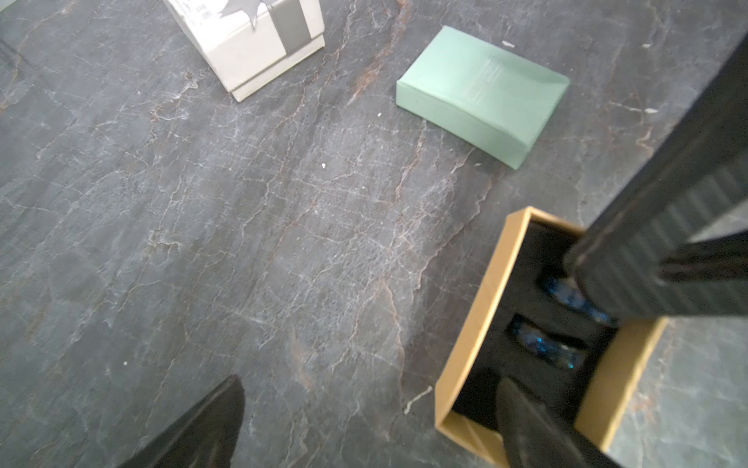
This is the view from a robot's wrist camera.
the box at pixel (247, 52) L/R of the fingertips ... left
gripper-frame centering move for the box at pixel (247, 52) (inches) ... 3 to the left / 4 up
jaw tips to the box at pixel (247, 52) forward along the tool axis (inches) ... 5
